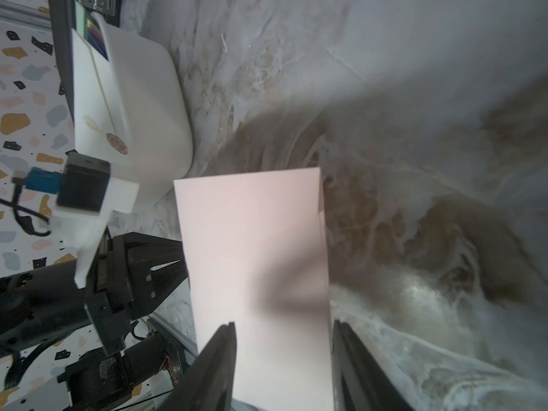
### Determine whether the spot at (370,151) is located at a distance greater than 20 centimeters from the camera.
No.

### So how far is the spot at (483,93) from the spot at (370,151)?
That's roughly 4.6 centimeters.

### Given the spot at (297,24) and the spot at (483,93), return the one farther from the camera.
Looks like the spot at (297,24).

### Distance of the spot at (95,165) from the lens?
Looks like 17.1 centimeters.

